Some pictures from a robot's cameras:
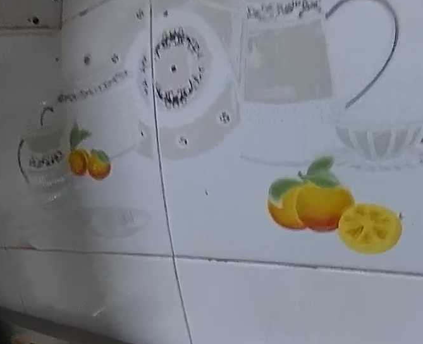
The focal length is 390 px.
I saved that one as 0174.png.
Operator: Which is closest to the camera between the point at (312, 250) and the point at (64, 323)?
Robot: The point at (312, 250).
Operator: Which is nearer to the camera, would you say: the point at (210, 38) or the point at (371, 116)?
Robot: The point at (371, 116).
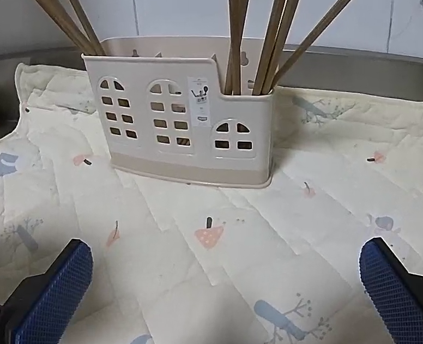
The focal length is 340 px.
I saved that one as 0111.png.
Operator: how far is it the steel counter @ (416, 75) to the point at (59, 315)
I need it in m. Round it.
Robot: Approx. 0.43 meters.
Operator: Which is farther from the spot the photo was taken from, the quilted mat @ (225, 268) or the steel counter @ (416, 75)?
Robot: The steel counter.
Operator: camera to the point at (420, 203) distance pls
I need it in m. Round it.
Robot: Approx. 0.31 meters.
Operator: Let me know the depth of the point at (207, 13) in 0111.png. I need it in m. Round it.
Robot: Approx. 0.39 meters.
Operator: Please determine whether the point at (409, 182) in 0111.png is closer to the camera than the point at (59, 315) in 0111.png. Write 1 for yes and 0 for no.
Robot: 0
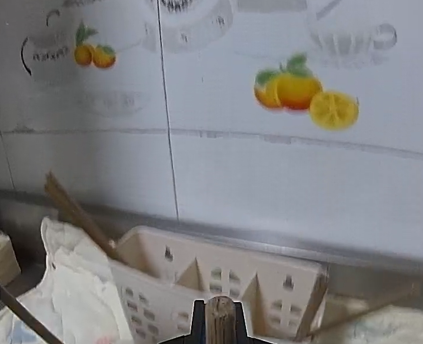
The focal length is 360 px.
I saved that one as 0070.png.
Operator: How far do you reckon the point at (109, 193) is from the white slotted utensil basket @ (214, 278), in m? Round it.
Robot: Approx. 0.21 meters.
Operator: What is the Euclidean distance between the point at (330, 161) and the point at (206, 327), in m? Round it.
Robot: Approx. 0.27 meters.
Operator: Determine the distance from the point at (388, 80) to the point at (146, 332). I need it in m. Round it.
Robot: Approx. 0.33 meters.
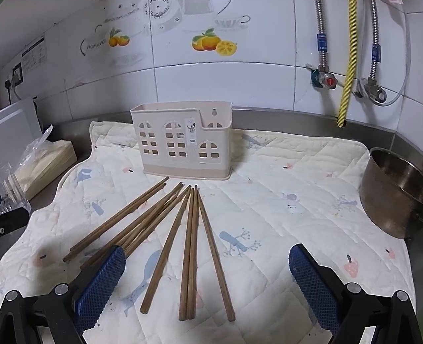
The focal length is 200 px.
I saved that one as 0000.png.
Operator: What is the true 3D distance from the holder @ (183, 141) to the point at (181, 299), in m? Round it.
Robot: Approx. 0.27 meters.
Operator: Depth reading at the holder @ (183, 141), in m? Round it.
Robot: Approx. 0.37 meters.
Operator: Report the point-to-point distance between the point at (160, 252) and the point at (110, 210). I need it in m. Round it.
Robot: Approx. 0.14 meters.
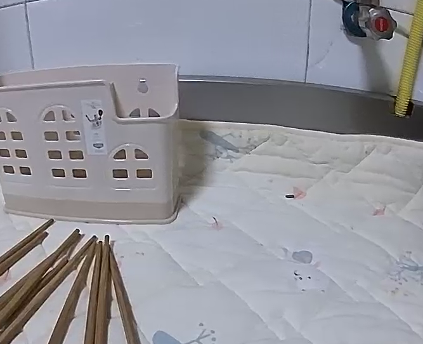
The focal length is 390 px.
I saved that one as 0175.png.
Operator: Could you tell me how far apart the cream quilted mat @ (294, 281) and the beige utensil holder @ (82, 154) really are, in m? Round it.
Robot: Approx. 0.22 meters.
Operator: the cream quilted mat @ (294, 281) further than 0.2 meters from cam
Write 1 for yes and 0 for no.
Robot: 1
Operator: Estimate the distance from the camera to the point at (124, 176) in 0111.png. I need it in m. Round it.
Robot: Approx. 0.38 meters.
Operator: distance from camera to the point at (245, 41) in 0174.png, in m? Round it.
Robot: Approx. 0.28 meters.
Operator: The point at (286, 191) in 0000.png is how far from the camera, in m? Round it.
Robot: Approx. 0.36 meters.
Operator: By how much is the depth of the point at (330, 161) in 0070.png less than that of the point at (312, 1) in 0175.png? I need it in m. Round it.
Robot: 0.07 meters.
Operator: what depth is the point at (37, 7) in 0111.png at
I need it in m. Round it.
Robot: Approx. 0.42 meters.
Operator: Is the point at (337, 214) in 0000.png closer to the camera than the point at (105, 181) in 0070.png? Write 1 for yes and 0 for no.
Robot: 1
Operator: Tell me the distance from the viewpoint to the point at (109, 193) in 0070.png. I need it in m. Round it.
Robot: Approx. 0.47 meters.
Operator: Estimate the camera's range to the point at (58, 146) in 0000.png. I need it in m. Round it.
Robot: Approx. 0.49 meters.
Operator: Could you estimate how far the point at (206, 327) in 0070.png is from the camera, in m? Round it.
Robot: Approx. 0.10 meters.
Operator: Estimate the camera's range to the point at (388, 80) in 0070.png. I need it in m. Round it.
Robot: Approx. 0.29 meters.
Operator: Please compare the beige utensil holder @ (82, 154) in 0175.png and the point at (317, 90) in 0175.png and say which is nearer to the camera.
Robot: The beige utensil holder @ (82, 154) in 0175.png.
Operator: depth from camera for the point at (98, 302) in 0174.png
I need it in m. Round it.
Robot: Approx. 0.43 meters.
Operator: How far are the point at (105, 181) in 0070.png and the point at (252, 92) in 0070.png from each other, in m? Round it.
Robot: Approx. 0.24 meters.
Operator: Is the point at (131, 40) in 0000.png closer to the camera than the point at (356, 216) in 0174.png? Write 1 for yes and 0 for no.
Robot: 0
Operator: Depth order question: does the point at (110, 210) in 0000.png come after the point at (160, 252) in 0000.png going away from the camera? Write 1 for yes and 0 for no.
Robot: 1
